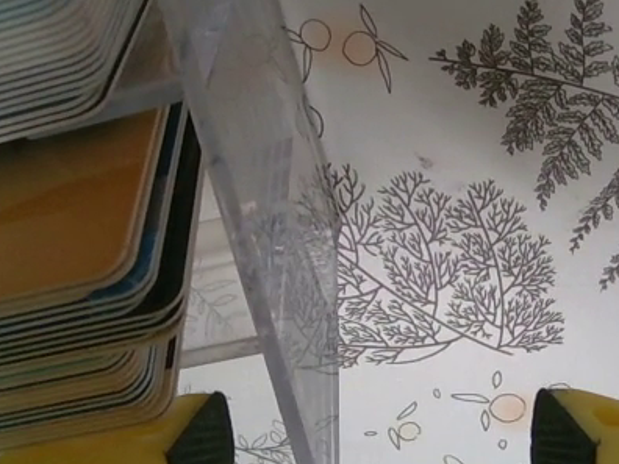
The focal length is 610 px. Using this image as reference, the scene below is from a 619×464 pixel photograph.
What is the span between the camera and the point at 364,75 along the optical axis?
0.395 feet

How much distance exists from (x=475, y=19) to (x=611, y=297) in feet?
0.234

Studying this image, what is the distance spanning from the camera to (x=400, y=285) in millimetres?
140

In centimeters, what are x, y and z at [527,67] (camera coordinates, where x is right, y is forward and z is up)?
(4.3, 11.6, 3.3)

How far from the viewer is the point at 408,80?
0.393 ft

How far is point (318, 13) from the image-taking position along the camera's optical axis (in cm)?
11.6

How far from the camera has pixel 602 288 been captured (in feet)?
0.441

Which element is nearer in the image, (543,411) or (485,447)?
(543,411)

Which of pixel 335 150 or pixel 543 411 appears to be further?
pixel 335 150

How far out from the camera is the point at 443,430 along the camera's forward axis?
0.156 metres

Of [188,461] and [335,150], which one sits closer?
[188,461]

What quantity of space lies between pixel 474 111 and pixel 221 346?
0.081 meters

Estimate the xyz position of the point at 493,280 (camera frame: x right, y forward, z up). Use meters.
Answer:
(0.042, 0.136, -0.011)

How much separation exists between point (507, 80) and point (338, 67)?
0.034 meters

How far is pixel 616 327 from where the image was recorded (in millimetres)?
138

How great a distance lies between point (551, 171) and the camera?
124 millimetres

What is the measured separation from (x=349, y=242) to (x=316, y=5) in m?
0.051
